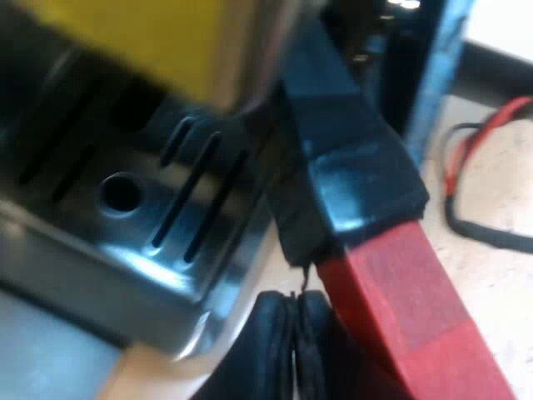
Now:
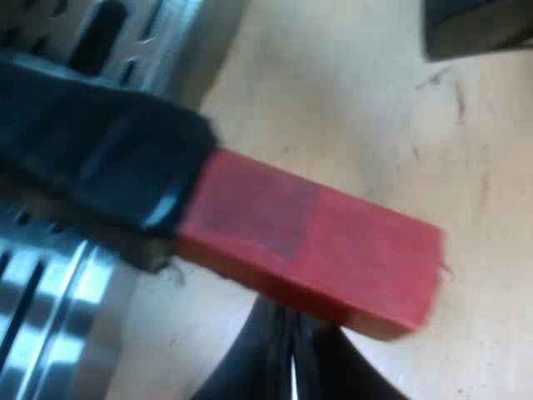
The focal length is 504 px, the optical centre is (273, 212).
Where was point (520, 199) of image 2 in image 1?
out of view
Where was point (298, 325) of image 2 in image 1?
on the gripper
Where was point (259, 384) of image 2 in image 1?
on the gripper
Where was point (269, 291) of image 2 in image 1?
on the gripper
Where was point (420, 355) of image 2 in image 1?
[518, 301]
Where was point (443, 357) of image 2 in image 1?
out of view
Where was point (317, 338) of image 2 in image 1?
on the gripper
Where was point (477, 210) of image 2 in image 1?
out of view
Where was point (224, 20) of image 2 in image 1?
out of view
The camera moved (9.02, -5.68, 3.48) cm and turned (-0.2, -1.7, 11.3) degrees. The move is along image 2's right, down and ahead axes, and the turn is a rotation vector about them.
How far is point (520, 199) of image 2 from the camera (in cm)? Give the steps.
Same point in image 1: out of view, so can't triangulate
Depth by eye ≈ 33.1 cm
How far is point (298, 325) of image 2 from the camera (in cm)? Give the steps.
Same point in image 1: it moves with the camera, so can't triangulate
Depth by eye ≈ 9.9 cm
